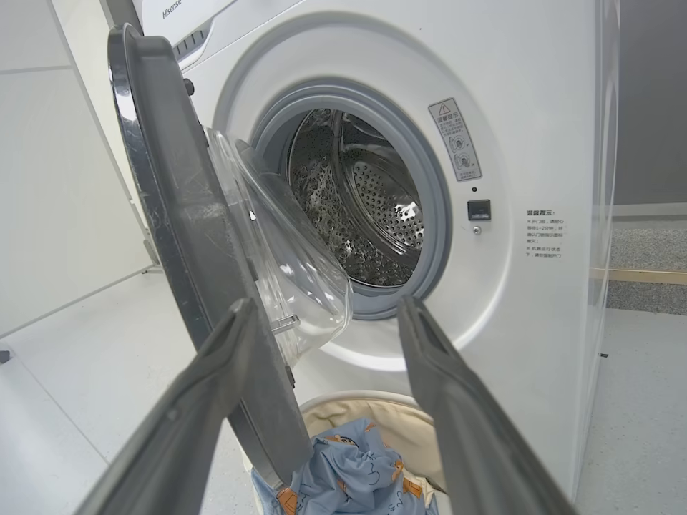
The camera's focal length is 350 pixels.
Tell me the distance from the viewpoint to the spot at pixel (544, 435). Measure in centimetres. 42.1 cm
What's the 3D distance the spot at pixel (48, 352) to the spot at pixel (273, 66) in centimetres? 167.3 cm
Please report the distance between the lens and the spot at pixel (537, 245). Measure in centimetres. 33.9 cm
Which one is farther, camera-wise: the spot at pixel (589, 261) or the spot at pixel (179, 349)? the spot at pixel (179, 349)
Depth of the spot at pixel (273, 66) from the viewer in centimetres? 45.0 cm
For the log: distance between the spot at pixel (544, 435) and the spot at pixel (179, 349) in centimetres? 117.4 cm
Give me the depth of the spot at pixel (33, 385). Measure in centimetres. 118.7 cm
